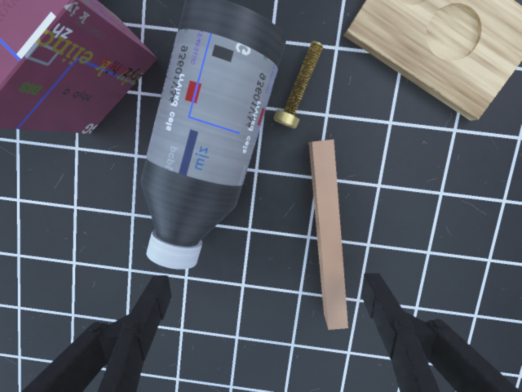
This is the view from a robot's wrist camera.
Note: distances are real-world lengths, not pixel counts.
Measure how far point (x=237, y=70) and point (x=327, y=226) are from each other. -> 10cm
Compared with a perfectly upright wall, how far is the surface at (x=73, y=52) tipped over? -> 0 deg
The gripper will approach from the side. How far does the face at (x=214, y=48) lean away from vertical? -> 89 deg
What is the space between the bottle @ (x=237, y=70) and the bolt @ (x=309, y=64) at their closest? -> 1cm
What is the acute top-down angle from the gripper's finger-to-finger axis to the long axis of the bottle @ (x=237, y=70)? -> 72 deg
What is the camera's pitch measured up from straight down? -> 9 deg
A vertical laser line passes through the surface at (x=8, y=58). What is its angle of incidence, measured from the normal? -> 0 deg
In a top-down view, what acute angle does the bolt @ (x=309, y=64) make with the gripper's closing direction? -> 67 deg
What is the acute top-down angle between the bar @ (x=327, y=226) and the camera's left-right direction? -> 84 deg
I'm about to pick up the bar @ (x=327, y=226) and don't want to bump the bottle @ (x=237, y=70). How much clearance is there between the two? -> 3cm
